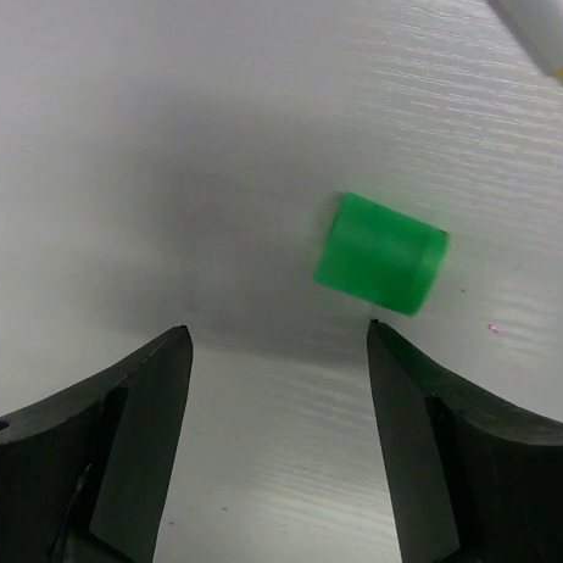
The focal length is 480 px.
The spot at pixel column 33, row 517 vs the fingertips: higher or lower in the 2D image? lower
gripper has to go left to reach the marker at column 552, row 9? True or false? false
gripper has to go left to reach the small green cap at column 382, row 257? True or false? false
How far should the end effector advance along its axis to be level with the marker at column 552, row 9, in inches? 1.3 in
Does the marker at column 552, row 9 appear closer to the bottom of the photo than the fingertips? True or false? false
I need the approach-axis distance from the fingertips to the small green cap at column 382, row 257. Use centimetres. 0.8 cm
